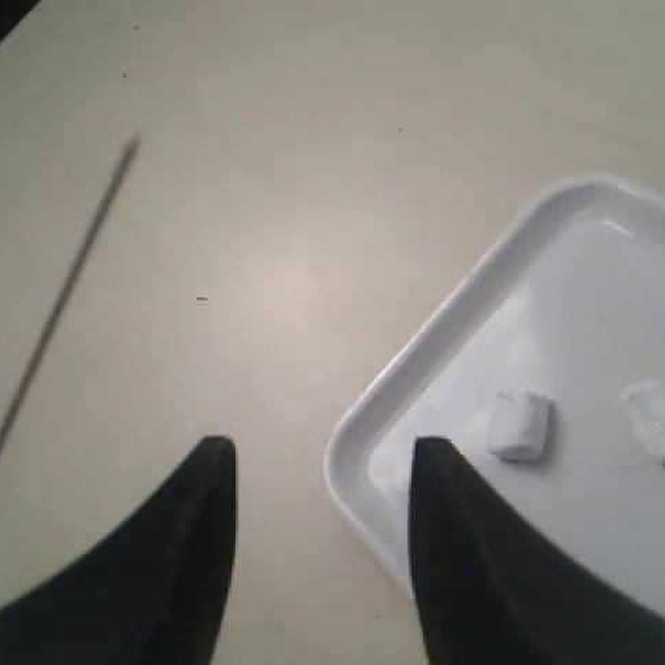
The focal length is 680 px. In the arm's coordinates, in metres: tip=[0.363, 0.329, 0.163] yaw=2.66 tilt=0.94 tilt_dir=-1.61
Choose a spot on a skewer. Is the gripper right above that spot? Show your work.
Skewer: at (25, 388)
Where the gripper would land: (552, 574)
Gap right in the image ≈ -0.316 m
Gap up in the image ≈ 0.120 m
Image right, in the arm's axes = (cos(yaw), sin(yaw)) = (cos(2.66), sin(2.66)) = (-0.886, 0.463)
Image up, in the arm's axes = (-sin(yaw), cos(yaw)) = (-0.463, -0.886)
Move = gap right · image right + gap up · image up = -0.316 · (-0.886, 0.463) + 0.120 · (-0.463, -0.886) = (0.224, -0.253) m
New position = tip + move = (0.363, 0.329) + (0.224, -0.253) = (0.587, 0.076) m
Length of the move = √(0.224² + (-0.253)²) = 0.338 m
Lined up (within 0.02 m)? 0.338 ≥ 0.02, so no
